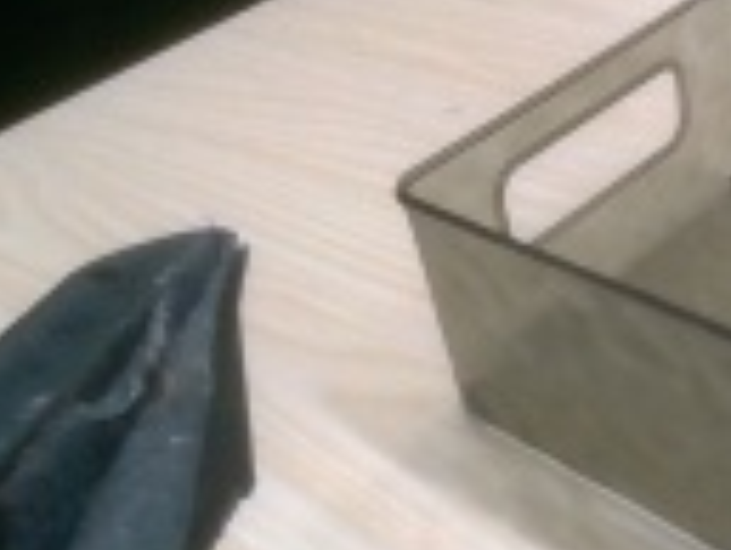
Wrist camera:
Q1. For this image, determine the depth of the point at x=512, y=439.
Options: 174 millimeters | 352 millimeters | 86 millimeters
A1. 352 millimeters

Q2. Roughly how much farther back than the point at x=535, y=127 is the point at x=439, y=121?
Options: 310 millimeters | 49 millimeters | 168 millimeters | 91 millimeters
A2. 168 millimeters

Q3. With the point at x=518, y=371 as zero, what's the depth of the point at x=490, y=36?
Options: 138 millimeters | 76 millimeters | 249 millimeters | 451 millimeters
A3. 249 millimeters

Q4. how far the point at x=439, y=121 from the point at x=535, y=127
Options: 170 millimeters | 92 millimeters
A4. 170 millimeters

Q5. Give me the depth of the point at x=274, y=53.
Options: 256 millimeters | 165 millimeters | 614 millimeters | 397 millimeters
A5. 614 millimeters

Q6. From the camera's point of view, is the point at x=359, y=42 more than 1000 millimeters away?
Options: No | Yes
A6. No

